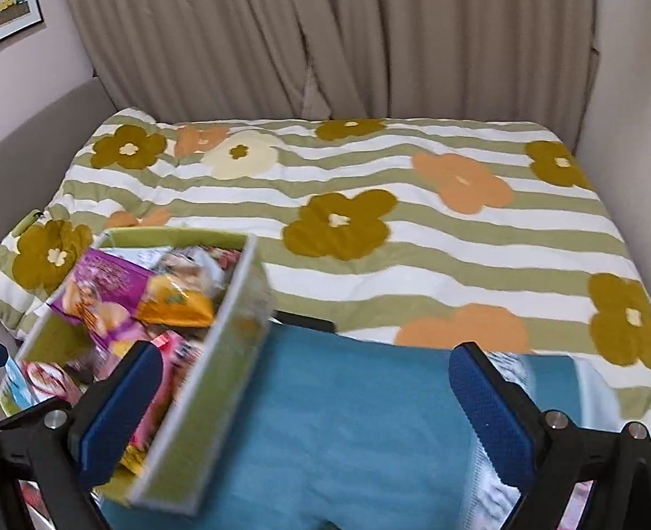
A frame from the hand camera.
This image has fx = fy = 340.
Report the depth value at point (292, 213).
approximately 87.6 centimeters
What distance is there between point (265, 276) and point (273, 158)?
approximately 75.5 centimeters
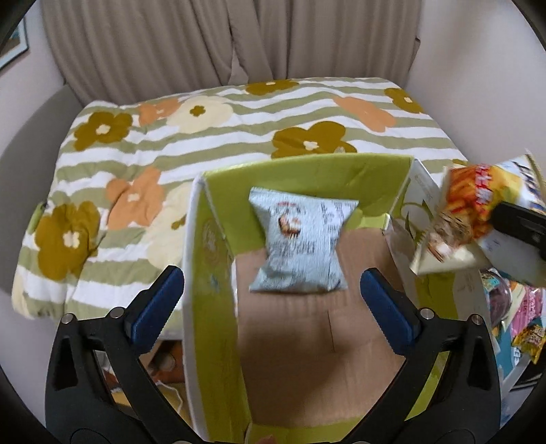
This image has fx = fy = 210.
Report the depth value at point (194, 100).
approximately 89.9 centimeters
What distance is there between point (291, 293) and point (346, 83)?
approximately 122.6 centimeters
